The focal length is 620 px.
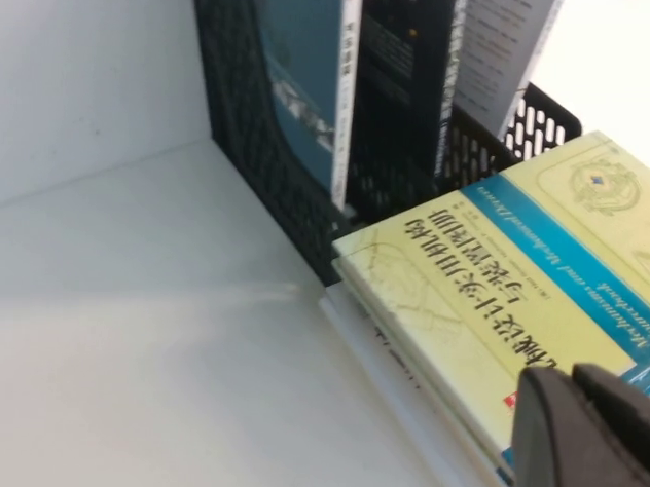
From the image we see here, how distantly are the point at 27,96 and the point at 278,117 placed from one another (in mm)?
209

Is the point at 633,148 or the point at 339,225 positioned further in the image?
the point at 633,148

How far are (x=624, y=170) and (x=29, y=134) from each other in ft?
1.650

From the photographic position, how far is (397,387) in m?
0.436

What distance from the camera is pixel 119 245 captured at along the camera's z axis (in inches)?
21.53

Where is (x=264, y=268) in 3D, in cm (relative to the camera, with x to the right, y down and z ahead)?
(-5.3, 2.2, 54.3)

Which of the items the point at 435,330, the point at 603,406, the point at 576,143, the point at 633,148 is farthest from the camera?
the point at 633,148

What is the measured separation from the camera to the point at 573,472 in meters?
0.075

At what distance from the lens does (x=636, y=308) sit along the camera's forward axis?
0.421 meters

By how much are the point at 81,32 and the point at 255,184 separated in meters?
0.195

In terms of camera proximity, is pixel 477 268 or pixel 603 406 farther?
pixel 477 268

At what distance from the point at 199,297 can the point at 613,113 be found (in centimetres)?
54.2

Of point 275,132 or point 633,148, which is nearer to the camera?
point 275,132

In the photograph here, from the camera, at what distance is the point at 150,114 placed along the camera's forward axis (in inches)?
23.52

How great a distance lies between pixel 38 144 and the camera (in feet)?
1.813

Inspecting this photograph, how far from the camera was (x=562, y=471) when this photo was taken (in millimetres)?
76

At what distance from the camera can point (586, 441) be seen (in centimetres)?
8.2

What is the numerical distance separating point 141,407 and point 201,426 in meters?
0.046

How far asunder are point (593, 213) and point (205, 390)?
0.323 metres

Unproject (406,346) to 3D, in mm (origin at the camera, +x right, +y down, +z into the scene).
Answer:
(54, 68, 407)

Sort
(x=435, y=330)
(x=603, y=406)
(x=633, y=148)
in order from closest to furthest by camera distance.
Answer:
(x=603, y=406) < (x=435, y=330) < (x=633, y=148)

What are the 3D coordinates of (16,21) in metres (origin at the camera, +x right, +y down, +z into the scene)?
(-0.233, -0.169, 0.474)

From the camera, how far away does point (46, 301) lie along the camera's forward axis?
501 mm
